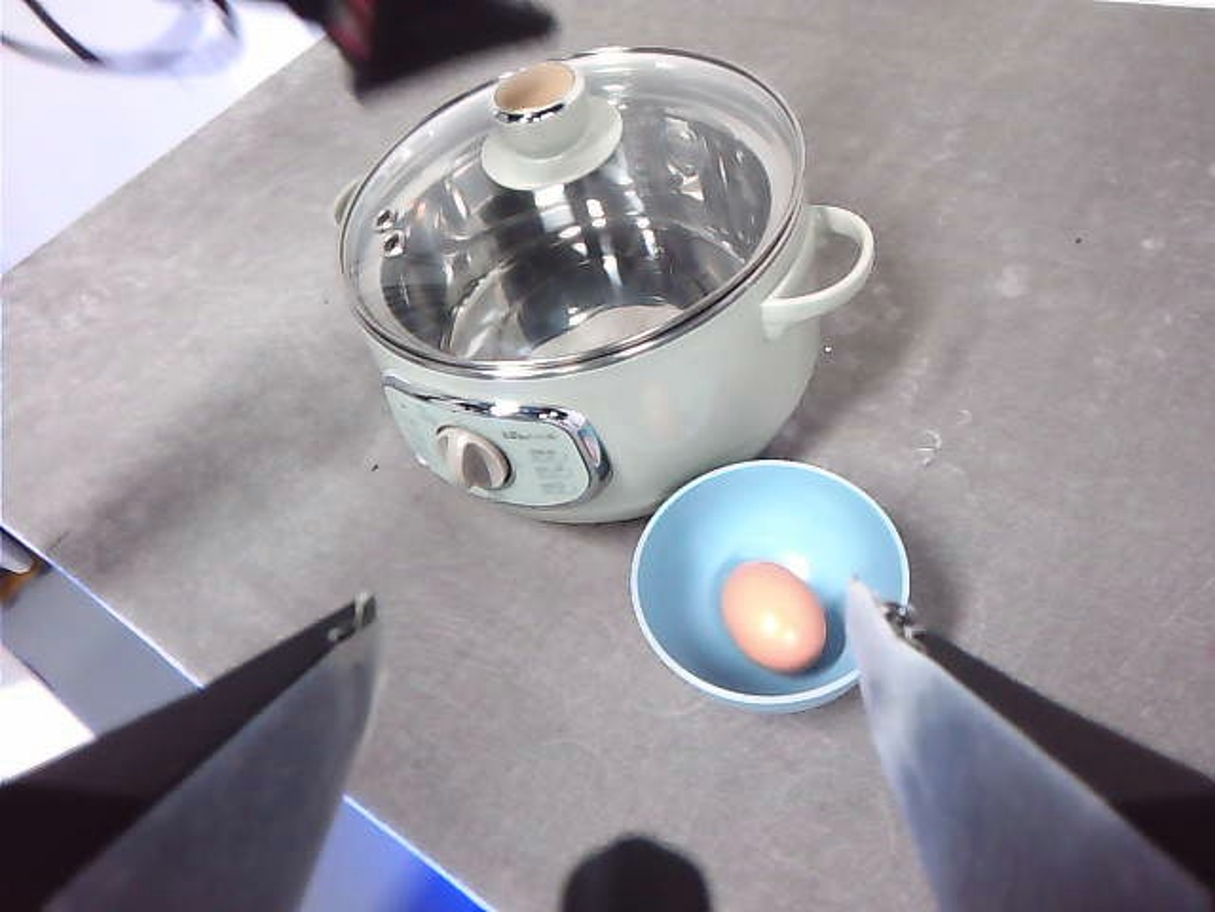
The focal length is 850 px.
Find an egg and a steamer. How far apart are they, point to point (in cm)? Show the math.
Egg: at (773, 616), depth ≈ 37.9 cm
Steamer: at (665, 407), depth ≈ 38.8 cm
Difference in the image plane ≈ 10.5 cm
Depth difference = 38.8 − 37.9 = 0.9 cm
Distance = √(difference in the image plane² + depth difference²) = √(10.5² + 0.9²) = 10.5 cm
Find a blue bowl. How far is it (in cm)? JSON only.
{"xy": [684, 551], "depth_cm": 41.3}
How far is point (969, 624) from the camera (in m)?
0.398
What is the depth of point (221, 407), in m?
0.591
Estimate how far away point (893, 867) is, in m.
0.344
